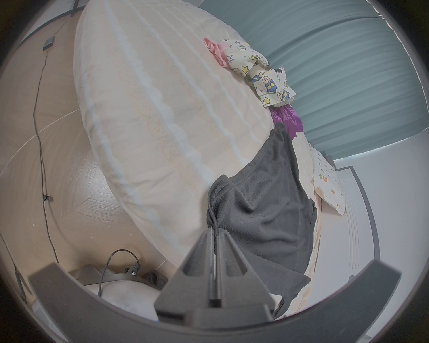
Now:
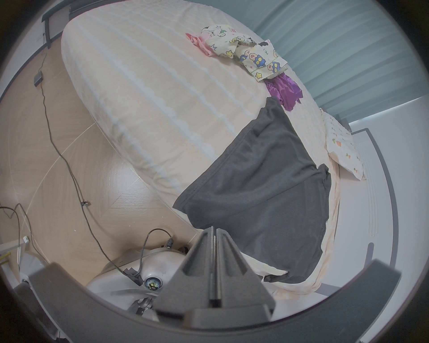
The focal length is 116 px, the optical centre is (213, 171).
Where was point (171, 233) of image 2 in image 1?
[139, 255]
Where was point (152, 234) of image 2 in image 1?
[117, 254]
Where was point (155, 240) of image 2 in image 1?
[119, 260]
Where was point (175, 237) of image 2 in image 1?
[143, 259]
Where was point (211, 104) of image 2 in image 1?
[218, 117]
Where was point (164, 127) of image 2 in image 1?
[151, 130]
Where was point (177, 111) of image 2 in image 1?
[175, 114]
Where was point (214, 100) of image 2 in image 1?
[222, 113]
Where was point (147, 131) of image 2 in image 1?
[126, 130]
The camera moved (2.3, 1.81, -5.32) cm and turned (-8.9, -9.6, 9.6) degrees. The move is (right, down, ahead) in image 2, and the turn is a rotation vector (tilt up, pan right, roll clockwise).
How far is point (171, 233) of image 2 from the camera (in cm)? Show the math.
Match in image 1: (139, 255)
Lens distortion: too large to triangulate
Depth by eye ≈ 50.9 cm
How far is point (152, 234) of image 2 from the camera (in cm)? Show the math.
Match in image 1: (117, 254)
Lens distortion: too large to triangulate
Depth by eye ≈ 46.3 cm
